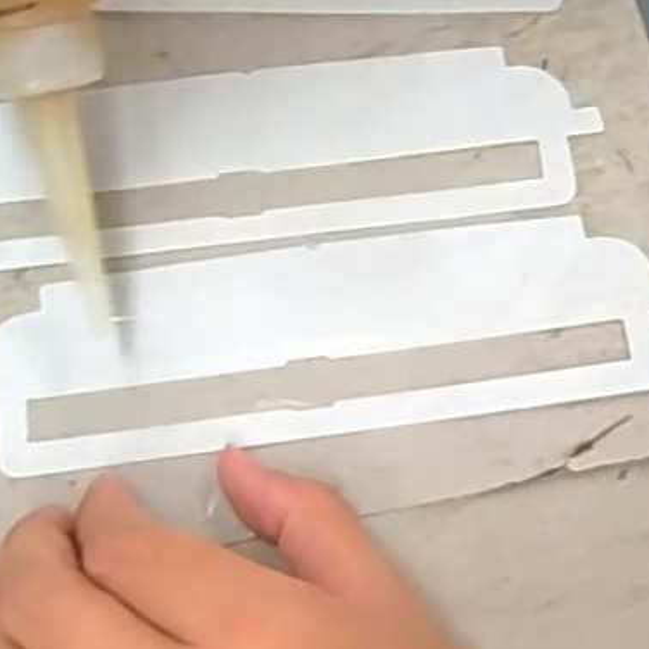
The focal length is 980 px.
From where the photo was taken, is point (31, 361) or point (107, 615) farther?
point (31, 361)

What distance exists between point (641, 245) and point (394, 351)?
2.92 inches

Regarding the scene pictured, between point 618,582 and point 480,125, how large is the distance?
0.130 metres

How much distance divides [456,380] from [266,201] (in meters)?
0.073

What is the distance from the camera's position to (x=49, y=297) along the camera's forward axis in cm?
27.2

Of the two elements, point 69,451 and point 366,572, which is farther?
point 69,451

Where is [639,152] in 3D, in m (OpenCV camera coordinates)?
(0.090, -0.049, 0.273)

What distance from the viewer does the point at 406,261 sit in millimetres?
271

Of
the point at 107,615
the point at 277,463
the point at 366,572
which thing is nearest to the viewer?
the point at 107,615

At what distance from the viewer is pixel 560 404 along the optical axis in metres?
0.259

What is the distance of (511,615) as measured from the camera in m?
0.251

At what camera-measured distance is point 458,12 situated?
11.28 inches

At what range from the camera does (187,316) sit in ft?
0.885

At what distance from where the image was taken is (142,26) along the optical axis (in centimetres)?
28.9

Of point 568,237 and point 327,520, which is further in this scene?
point 568,237

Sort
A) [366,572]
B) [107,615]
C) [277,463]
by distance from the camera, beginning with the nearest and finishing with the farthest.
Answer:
[107,615]
[366,572]
[277,463]

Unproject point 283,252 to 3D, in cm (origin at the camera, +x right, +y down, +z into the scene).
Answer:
(-1.1, -2.0, 27.3)

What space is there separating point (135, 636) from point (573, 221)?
15.5cm

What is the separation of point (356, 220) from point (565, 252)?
5.9 cm

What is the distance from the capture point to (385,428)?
262mm

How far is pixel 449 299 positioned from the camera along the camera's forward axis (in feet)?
0.881

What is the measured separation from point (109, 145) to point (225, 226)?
0.139 feet

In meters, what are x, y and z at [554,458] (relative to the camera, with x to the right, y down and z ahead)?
(0.060, 0.035, 0.256)
